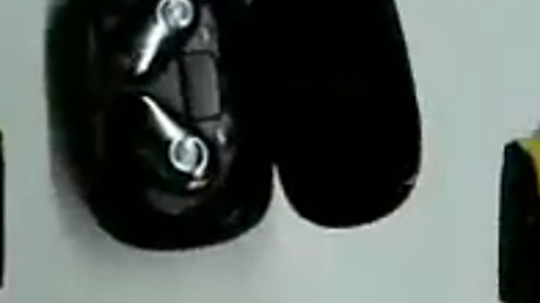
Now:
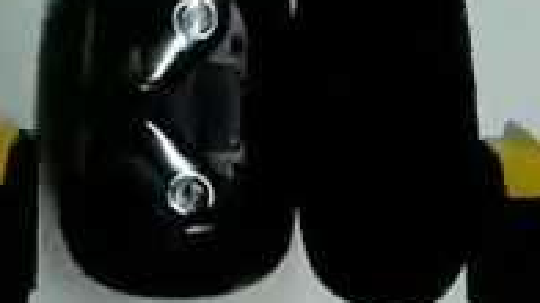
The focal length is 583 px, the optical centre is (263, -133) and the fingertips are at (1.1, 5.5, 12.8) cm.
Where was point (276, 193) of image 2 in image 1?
[256, 153]
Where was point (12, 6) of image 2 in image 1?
[18, 18]
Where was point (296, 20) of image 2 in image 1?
[251, 9]
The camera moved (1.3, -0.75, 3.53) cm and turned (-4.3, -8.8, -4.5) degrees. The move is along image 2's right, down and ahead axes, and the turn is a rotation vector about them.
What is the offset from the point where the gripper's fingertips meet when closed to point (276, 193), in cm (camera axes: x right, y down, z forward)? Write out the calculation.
Same point in image 1: (256, 153)
Lens distortion: too large to triangulate
Estimated depth ≈ 12.0 cm
Right of the camera ≈ 0.3 cm
Down from the camera ≈ 7.6 cm
Offset = (right, down, depth) − fingertips = (0.3, 7.6, 12.0) − (1.1, 5.5, 12.8) = (-0.8, 2.1, -0.8) cm
Between the fingers? no
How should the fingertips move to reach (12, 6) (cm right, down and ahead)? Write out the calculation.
Same point in image 1: (18, 18)
Lens distortion: large, but it mostly cancels out here
Without the rotation = (18, 18) rotated by (4.3, 8.8, 4.5) degrees = (112, -49)
Disparity in x = 112 − 12 = 100 px
Pixels from centre = 112 − 263 = -151 px
Depth = (focal length × move right − pixels from centre × move ahead) ÷ disparity = (583 × 1.3 − (-151) × 3.53) ÷ 100 = (757.9 − (-533.03)) ÷ 100 = 1290.93 ÷ 100 = 12.9 cm
Right of the camera ≈ -6.1 cm
Down from the camera ≈ 3.4 cm
Offset = (right, down, depth) − fingertips = (-6.1, 3.4, 12.9) − (1.1, 5.5, 12.8) = (-7.2, -2.1, 0.1) cm
Between the fingers? no
